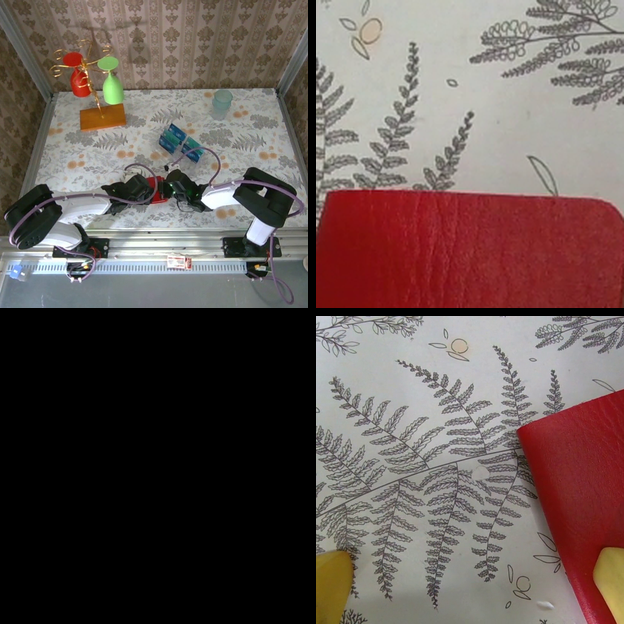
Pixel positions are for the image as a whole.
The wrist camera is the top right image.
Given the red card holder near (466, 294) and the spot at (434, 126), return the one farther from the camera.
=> The spot at (434, 126).
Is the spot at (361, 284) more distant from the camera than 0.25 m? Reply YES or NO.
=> NO.
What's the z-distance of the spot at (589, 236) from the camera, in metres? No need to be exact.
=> About 0.10 m.
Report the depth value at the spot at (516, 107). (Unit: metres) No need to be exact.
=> About 0.13 m.
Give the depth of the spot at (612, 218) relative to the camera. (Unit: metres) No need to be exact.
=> About 0.10 m.
